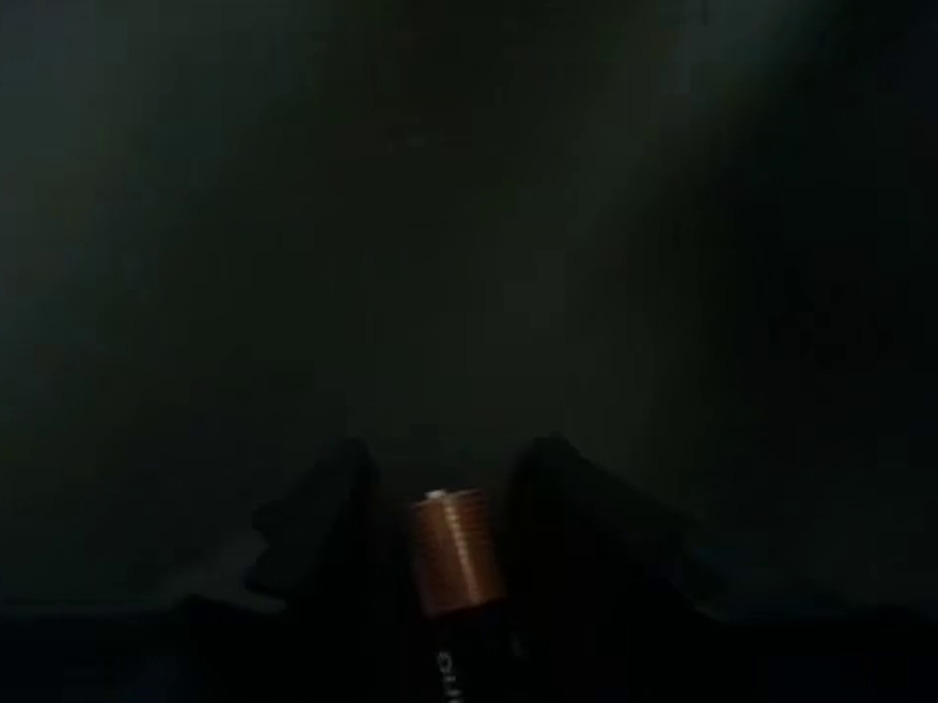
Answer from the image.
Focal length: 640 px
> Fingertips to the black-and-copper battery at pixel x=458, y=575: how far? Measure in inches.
Roughly 0.8 in.
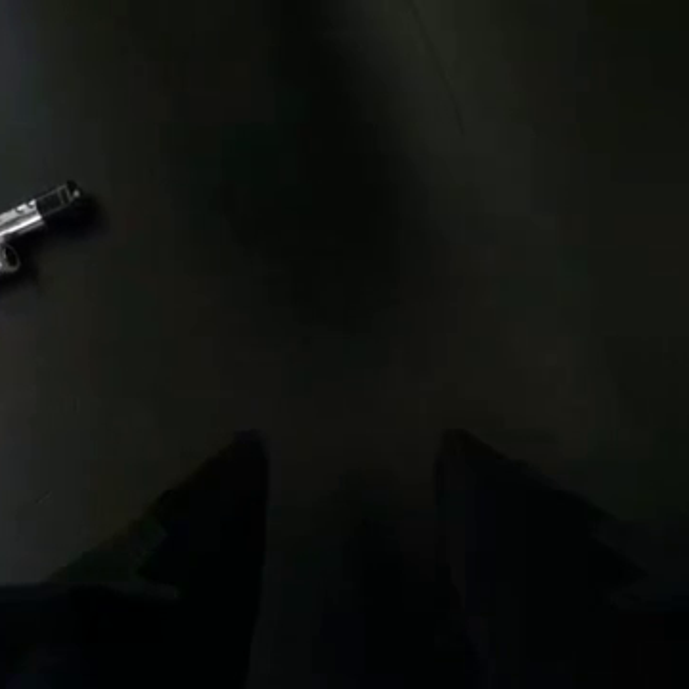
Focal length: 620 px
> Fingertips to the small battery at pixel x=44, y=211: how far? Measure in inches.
Roughly 5.1 in.
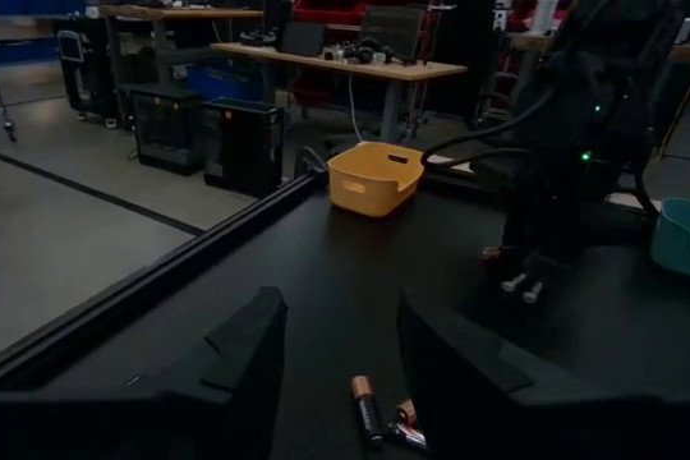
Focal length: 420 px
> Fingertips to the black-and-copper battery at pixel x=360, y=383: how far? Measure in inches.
Roughly 8.4 in.
